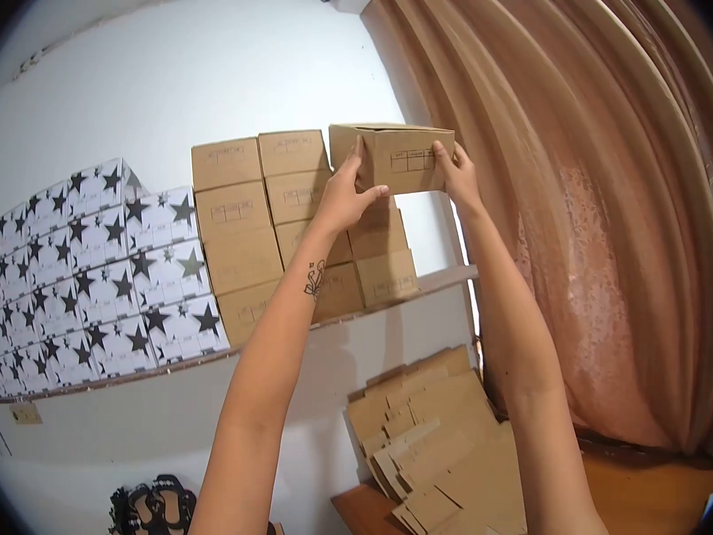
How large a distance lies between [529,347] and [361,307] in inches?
14.53

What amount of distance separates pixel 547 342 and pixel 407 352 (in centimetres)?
74.1

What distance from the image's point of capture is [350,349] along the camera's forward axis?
0.848 meters

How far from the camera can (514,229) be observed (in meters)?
0.745

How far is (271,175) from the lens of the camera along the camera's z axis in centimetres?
49.8

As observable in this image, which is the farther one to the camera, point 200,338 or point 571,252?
point 571,252

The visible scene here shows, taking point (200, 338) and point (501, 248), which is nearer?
point (501, 248)

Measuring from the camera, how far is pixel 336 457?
78.4 cm

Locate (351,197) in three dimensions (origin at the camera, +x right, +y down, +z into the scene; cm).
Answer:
(-0.7, -8.7, 33.7)

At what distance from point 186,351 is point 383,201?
1.674ft

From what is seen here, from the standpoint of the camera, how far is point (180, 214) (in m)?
0.418

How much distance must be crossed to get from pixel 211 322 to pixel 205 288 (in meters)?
0.061

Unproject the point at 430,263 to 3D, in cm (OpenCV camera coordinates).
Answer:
(27.4, -1.3, 99.6)

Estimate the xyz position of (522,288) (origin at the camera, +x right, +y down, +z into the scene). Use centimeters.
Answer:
(18.3, 2.3, 26.3)

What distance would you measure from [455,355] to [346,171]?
868 millimetres

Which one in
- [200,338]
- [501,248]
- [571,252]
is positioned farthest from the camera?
[571,252]

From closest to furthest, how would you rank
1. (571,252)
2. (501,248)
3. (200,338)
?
(501,248), (200,338), (571,252)

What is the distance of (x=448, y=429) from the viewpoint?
79.1 cm

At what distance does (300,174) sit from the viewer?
1.698 feet

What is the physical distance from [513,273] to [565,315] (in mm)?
523

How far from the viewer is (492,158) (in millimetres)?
728

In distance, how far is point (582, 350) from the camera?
546 millimetres
